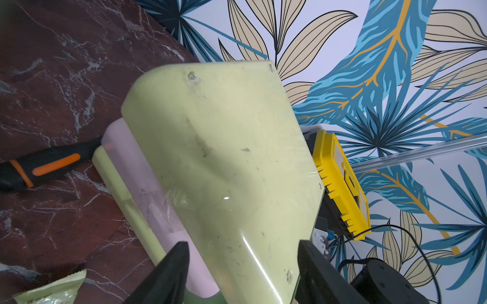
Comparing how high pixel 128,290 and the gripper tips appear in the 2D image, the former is lower.
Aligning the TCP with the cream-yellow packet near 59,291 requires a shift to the left.
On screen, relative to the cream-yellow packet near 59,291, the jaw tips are higher.
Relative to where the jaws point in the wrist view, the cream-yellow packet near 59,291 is 12.7 centimetres down.
